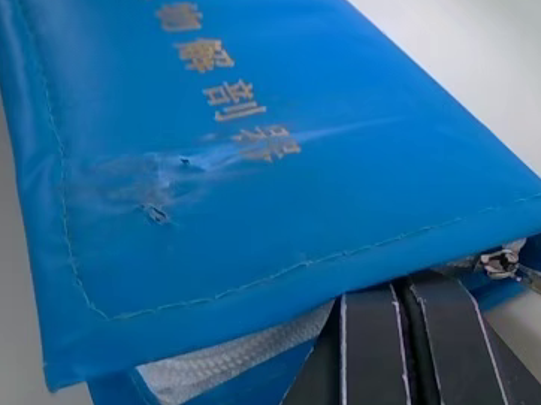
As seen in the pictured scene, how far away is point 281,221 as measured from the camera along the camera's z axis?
95 millimetres

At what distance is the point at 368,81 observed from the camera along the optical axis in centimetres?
12.7

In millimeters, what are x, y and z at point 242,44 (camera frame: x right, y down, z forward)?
(-6, -36, 138)

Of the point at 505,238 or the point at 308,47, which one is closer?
the point at 505,238

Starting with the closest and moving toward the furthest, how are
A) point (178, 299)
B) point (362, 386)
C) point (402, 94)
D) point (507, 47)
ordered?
point (362, 386) → point (178, 299) → point (402, 94) → point (507, 47)

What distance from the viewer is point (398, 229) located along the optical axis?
0.092m

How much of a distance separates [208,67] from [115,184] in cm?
3.9

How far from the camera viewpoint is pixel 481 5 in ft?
0.604

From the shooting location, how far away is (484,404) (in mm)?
59

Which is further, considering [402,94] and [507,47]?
[507,47]

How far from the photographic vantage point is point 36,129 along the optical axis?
4.63 inches

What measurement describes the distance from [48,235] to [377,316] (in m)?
0.053

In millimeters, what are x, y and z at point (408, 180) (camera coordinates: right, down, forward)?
(24, -4, 102)

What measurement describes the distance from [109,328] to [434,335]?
0.044 meters

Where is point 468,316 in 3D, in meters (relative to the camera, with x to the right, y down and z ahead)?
(0.027, 0.015, 0.076)

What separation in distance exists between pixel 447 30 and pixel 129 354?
14.0 cm

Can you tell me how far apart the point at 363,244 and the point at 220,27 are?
0.076 metres

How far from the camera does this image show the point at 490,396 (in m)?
0.060

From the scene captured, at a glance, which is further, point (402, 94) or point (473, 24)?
point (473, 24)

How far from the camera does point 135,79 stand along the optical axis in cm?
12.8

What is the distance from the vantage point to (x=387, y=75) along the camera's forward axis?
12.9 centimetres

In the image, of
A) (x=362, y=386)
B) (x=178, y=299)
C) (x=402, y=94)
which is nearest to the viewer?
(x=362, y=386)

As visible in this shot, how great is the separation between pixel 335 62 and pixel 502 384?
3.47 inches
